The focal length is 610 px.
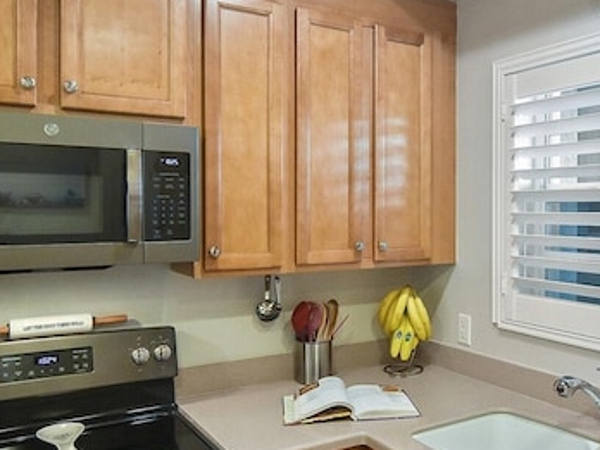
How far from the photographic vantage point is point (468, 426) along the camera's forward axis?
6.00 feet

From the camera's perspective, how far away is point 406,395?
6.62 feet

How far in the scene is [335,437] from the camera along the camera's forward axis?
1707 millimetres

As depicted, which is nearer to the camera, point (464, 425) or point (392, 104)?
point (464, 425)

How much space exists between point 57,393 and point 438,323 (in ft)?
4.50

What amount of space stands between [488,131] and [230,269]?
3.44 feet

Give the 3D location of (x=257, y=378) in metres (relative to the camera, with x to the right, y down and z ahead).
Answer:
(-0.15, 0.56, 2.27)

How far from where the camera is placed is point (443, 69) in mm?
2319

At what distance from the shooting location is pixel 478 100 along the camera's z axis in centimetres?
224

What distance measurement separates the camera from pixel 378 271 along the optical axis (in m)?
2.54

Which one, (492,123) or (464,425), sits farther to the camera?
(492,123)

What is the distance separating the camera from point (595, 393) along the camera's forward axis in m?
1.59

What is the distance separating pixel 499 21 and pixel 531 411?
1.35 meters

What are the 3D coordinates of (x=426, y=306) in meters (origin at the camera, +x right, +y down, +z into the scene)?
(0.53, 0.34, 2.51)

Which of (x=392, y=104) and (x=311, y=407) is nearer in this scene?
(x=311, y=407)

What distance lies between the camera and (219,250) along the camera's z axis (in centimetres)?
192

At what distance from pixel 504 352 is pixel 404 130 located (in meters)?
0.89

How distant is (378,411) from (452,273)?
2.45 feet

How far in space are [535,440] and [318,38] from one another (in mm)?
1466

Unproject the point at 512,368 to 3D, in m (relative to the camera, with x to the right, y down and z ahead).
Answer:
(0.75, 0.50, 2.05)

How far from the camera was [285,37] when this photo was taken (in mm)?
2027
